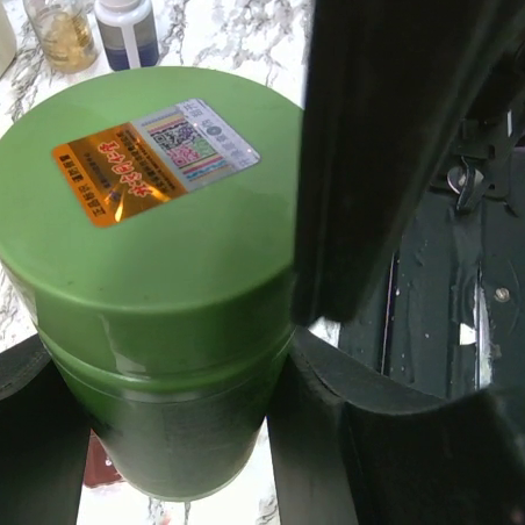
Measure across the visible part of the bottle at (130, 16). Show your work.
Real span: about 4.7 cm
Endpoints: (98, 21), (152, 13)
Span in pixels = sqrt((152 - 98)^2 + (21 - 13)^2) = 55 px
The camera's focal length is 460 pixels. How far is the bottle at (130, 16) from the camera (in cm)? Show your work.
Distance from the camera = focal length * real span / span in pixels = 460 * 4.7 / 55 = 39.3 cm
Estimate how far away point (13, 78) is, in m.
0.445
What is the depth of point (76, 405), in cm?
11.1
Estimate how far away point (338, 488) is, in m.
0.065
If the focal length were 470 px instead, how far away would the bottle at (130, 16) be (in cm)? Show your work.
Distance from the camera = focal length * real span / span in pixels = 470 * 4.7 / 55 = 40.2 cm
